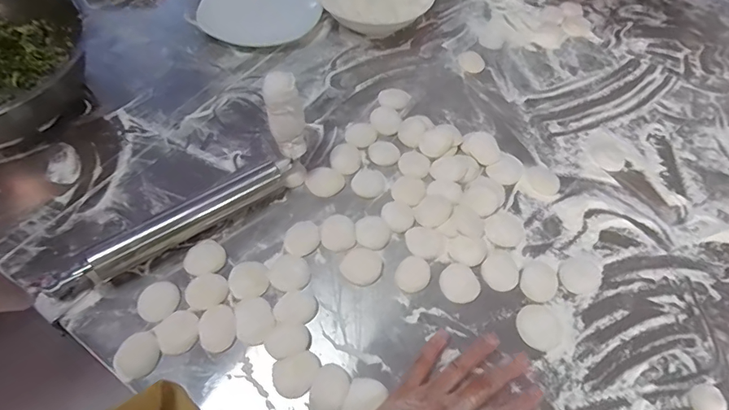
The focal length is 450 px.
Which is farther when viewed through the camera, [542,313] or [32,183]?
[32,183]

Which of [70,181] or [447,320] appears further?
[70,181]

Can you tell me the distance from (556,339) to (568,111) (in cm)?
32.6

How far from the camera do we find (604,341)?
44.2 cm

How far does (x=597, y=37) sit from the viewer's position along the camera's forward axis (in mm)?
707

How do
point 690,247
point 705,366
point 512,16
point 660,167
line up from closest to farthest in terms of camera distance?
point 705,366 → point 690,247 → point 660,167 → point 512,16

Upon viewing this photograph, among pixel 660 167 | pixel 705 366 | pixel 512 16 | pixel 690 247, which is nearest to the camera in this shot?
pixel 705 366

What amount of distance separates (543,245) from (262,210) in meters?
0.316

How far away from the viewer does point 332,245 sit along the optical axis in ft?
1.605

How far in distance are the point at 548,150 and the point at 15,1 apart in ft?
2.583

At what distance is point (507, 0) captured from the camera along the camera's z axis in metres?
0.756

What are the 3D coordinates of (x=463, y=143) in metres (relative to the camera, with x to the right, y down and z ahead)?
(0.123, -0.076, 0.564)

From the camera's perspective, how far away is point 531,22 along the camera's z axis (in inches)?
28.43

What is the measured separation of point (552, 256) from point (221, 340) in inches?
13.82

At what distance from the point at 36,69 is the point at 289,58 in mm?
362

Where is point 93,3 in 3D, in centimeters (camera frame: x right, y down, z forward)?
(-43.7, -32.5, 73.3)

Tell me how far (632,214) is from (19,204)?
0.708 meters

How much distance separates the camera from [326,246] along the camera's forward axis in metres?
0.488

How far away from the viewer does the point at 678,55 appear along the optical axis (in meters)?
0.697

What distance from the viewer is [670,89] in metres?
0.651

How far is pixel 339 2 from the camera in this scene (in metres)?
0.657

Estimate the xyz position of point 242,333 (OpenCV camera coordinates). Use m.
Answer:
(-0.116, 0.123, 0.433)

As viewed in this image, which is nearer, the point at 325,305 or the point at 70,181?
the point at 325,305
